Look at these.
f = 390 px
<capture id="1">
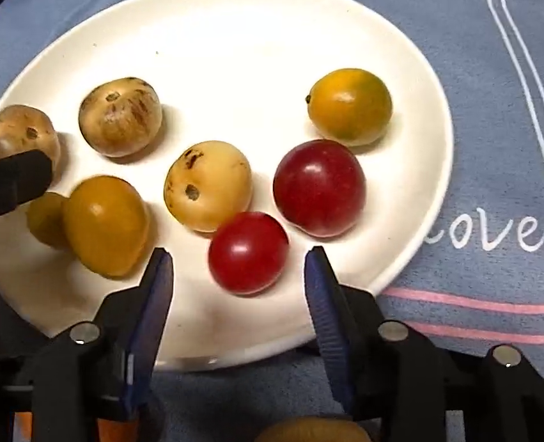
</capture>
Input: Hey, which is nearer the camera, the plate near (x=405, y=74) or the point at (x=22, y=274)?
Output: The point at (x=22, y=274)
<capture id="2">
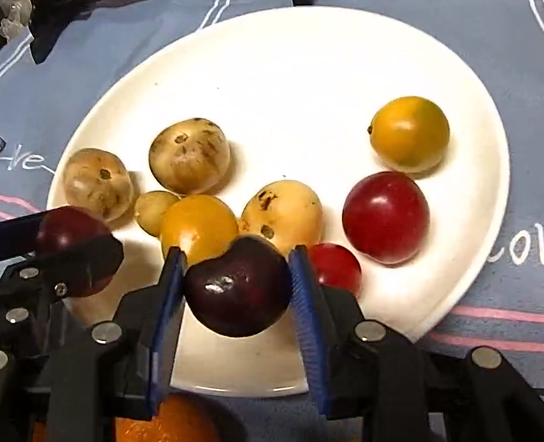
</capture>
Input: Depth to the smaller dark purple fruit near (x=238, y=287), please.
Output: ~0.108 meters
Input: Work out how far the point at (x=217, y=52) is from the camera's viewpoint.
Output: ~0.267 meters
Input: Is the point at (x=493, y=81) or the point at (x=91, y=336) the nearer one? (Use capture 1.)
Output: The point at (x=91, y=336)
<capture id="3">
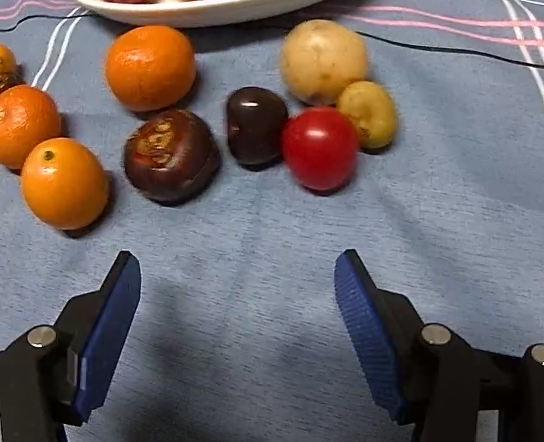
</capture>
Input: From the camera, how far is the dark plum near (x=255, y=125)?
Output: ~0.151 meters
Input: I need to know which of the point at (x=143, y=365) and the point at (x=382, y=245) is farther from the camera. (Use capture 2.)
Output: The point at (x=382, y=245)
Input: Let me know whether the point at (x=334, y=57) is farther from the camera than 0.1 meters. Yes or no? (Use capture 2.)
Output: Yes
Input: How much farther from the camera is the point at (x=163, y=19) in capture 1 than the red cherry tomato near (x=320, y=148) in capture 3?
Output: 0.104 meters
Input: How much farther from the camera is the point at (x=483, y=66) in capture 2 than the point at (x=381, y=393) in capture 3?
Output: 0.141 meters
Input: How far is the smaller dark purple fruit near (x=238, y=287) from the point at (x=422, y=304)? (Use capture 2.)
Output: ~0.076 meters
